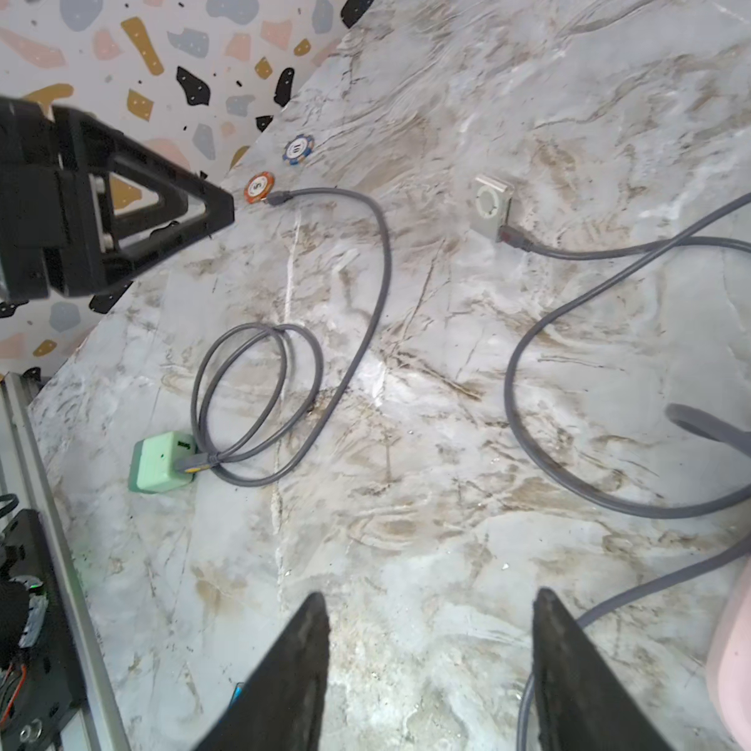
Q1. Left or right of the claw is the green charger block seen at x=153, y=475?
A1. left

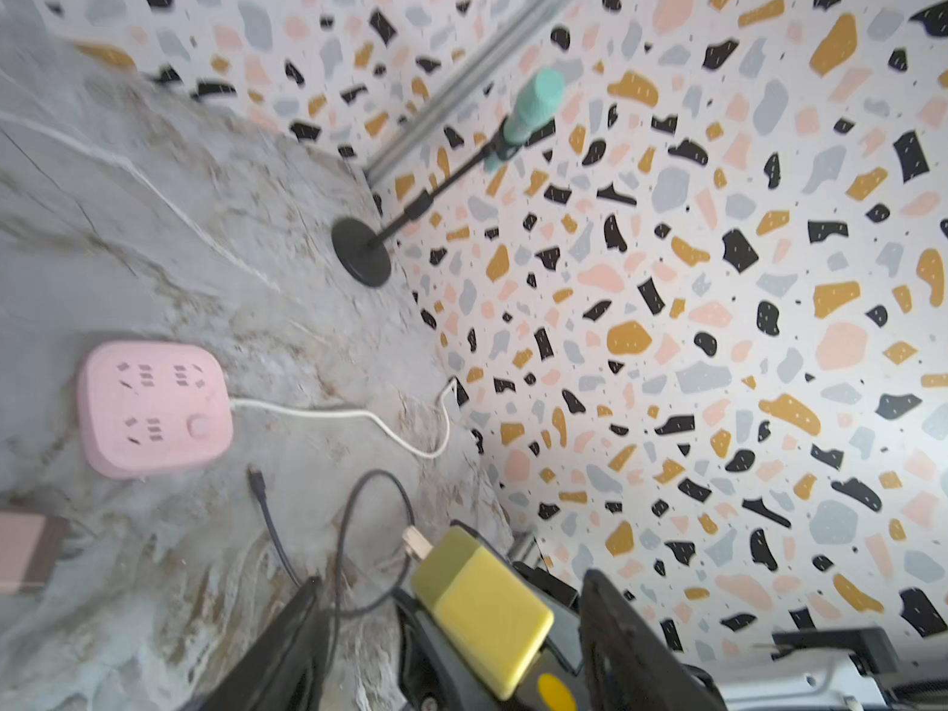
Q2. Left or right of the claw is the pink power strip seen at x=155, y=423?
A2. left

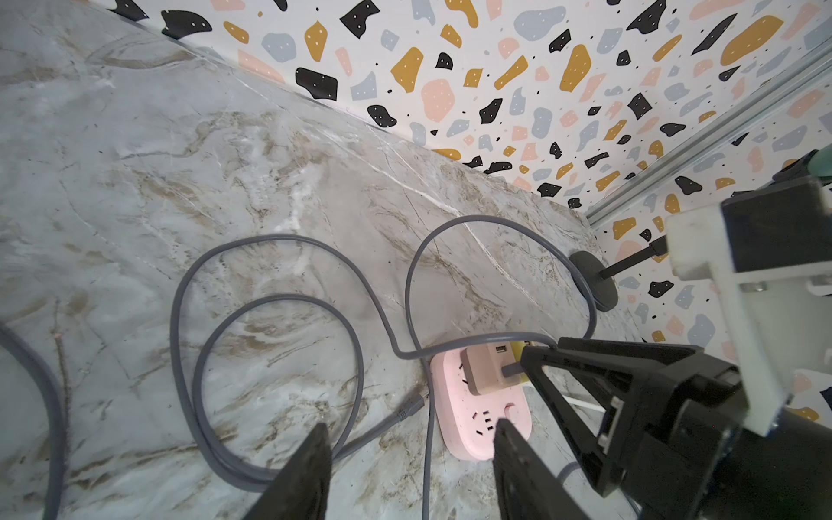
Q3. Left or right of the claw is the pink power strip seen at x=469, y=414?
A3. right

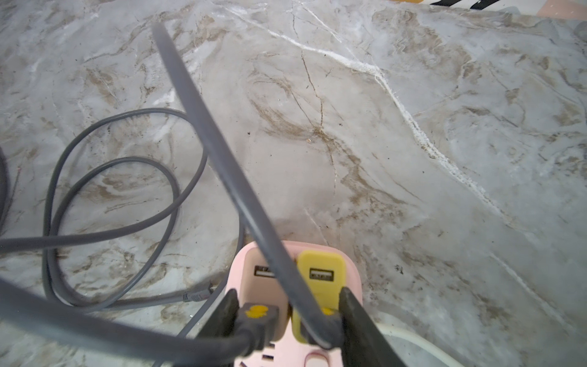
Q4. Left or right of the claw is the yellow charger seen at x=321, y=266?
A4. right

